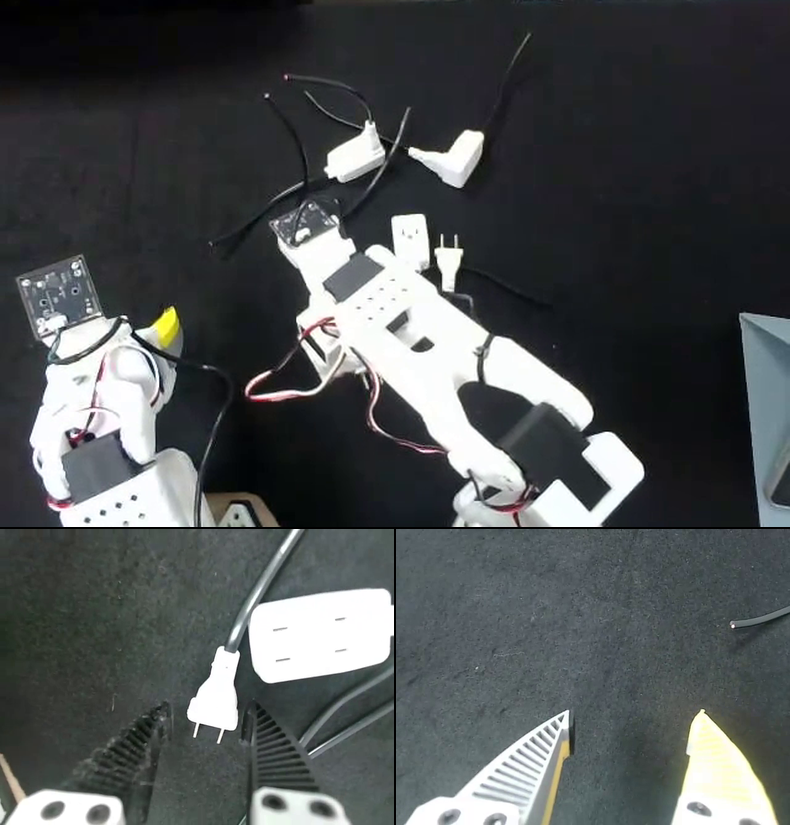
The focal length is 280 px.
Which of these two is further from the camera: the surface at (279, 699), the white outlet block at (320, 634)?
A) the white outlet block at (320, 634) B) the surface at (279, 699)
B)
which is deeper the surface at (218, 559) or the surface at (354, 675)
A) the surface at (218, 559) B) the surface at (354, 675)
B)
Determine the distance from the white outlet block at (320, 634) to the white two-prong plug at (215, 699).
A) 92mm B) 51mm
B)
camera distance: the surface at (380, 633) less than the white two-prong plug at (215, 699)?
A) No B) Yes
B)
Measure how far the surface at (199, 589) and the surface at (380, 633) are from each other.
A) 39mm B) 68mm C) 119mm
B)
Need depth of the surface at (170, 625) from the camera.
A) 255mm B) 118mm
B)
Estimate the real-world distance between the surface at (279, 699) and the surface at (354, 675).
A) 80mm B) 35mm C) 53mm
B)
Find the depth of the surface at (221, 614).
A) 54mm B) 115mm C) 12mm D) 25mm
B)
